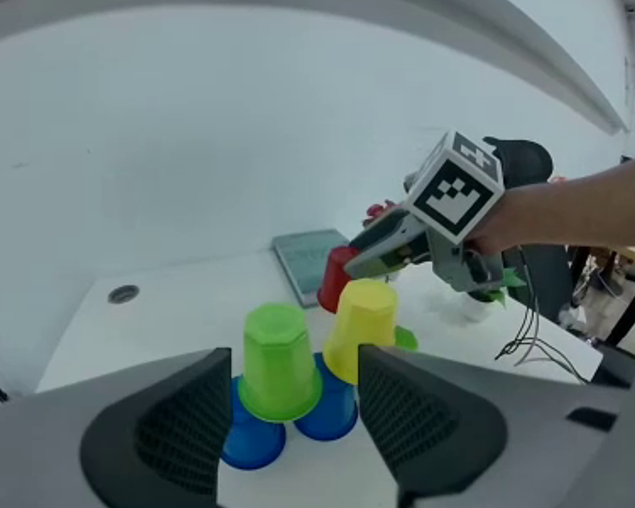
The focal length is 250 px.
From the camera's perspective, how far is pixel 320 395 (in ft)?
0.68

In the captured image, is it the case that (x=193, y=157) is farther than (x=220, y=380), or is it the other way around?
(x=193, y=157)

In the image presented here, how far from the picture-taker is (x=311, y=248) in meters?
0.57

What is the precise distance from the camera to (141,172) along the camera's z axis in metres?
0.43

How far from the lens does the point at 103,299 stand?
0.41m

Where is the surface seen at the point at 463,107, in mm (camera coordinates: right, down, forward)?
(498, -477, 713)

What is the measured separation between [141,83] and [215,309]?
1.517ft

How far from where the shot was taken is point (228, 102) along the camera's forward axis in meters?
0.45

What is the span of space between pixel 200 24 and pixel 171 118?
20.5 cm

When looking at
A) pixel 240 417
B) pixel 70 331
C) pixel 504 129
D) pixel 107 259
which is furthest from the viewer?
pixel 504 129

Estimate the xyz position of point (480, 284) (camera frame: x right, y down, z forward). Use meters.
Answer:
(0.181, 0.036, 0.262)

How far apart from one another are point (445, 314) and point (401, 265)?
214mm

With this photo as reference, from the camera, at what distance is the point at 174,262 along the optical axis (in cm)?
54.6

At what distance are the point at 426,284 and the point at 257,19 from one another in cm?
65.6

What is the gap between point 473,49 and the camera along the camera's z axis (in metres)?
0.64

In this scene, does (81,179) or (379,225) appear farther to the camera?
(81,179)

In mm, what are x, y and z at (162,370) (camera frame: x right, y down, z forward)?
(-48, 38, 70)

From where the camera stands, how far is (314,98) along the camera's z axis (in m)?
0.52

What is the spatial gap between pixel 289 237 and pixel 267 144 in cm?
23.0

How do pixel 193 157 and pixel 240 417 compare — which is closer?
pixel 240 417

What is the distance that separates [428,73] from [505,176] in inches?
14.45

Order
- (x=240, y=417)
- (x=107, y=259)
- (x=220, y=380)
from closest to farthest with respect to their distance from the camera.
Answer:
1. (x=220, y=380)
2. (x=240, y=417)
3. (x=107, y=259)

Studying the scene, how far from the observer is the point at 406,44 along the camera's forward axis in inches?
21.47
